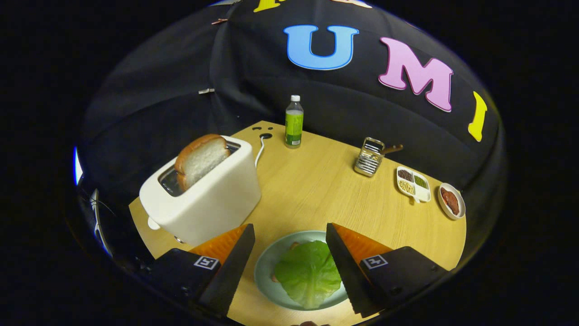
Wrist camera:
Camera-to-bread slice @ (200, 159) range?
172 mm
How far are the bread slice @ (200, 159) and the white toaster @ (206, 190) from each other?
51 mm
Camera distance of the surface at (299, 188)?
387 mm
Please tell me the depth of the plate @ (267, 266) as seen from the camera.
199 mm
